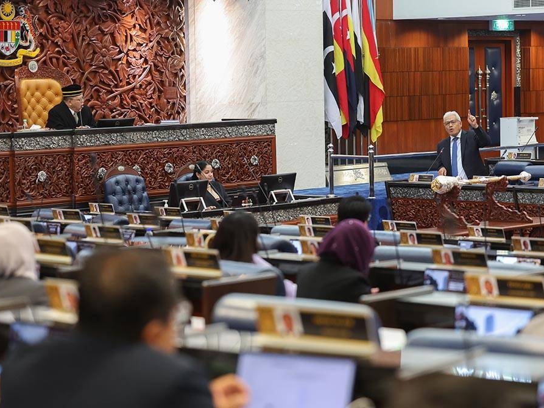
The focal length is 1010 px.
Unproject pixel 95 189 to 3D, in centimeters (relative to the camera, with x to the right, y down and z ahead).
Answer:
(-192, -16, 1095)

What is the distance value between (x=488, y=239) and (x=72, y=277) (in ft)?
9.35

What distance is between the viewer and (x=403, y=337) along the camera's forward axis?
2.81 m

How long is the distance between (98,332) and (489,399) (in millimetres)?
707

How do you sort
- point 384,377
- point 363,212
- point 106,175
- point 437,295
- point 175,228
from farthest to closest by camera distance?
point 106,175
point 175,228
point 363,212
point 437,295
point 384,377

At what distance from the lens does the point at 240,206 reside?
413 inches

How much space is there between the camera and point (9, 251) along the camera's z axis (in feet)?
11.5

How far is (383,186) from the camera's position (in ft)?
44.9

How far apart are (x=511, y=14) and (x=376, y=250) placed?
1324 centimetres

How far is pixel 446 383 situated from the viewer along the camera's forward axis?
5.98ft

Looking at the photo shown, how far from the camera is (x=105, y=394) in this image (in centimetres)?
172

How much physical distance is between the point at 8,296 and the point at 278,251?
213 centimetres

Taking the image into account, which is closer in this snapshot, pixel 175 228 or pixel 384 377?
pixel 384 377

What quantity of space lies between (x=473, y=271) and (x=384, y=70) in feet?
45.7

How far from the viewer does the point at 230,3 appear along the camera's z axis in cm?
1395

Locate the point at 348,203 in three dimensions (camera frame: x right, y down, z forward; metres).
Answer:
(0.39, 0.00, 5.12)

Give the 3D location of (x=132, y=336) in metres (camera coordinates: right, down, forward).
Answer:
(-0.25, 0.23, 1.78)

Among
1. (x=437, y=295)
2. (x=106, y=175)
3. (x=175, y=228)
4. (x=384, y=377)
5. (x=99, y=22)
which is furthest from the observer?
(x=99, y=22)

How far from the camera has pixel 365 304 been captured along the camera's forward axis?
304 centimetres

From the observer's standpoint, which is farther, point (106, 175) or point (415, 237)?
point (106, 175)

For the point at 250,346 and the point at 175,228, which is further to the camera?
the point at 175,228

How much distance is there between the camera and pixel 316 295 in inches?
151

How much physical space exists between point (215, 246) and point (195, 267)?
1.67 ft
